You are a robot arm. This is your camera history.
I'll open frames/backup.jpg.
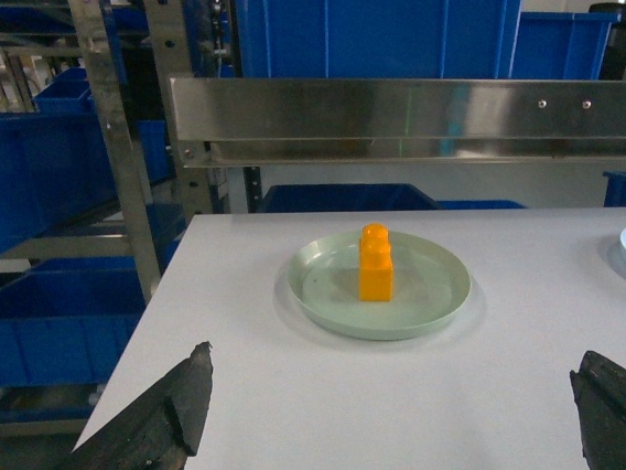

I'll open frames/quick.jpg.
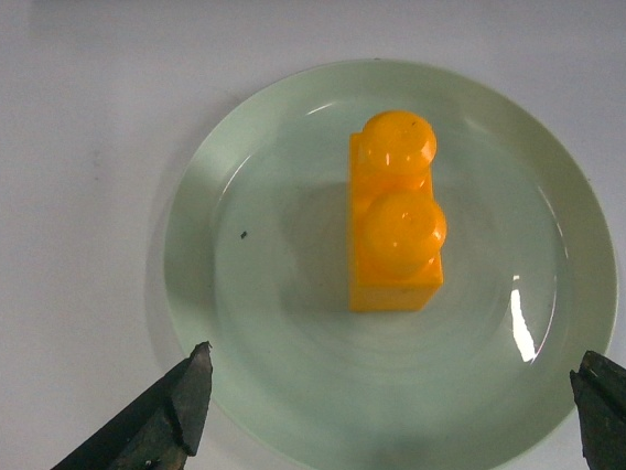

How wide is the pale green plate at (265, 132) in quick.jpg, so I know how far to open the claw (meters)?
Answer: about 0.185 meters
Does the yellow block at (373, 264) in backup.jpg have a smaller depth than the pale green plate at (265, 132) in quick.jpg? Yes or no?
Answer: no
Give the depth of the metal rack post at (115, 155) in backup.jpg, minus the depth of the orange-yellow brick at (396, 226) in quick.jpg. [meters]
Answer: 0.492 meters
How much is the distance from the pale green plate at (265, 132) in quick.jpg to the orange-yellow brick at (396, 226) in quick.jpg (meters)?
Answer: about 0.103 meters
